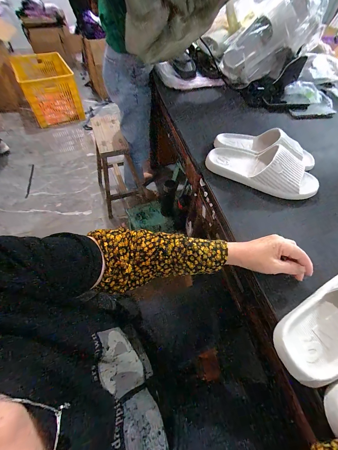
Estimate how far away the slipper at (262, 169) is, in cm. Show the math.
Edges: (212, 149), (318, 190)
Real size across the view ≈ 27.7 cm
Apparent size = √((318 - 212)² + (190 - 149)²) = 114 px
Focal length ≈ 200 px
Depth = focal length · real size / apparent size = 200 · 27.7 / 114 = 48.6 cm
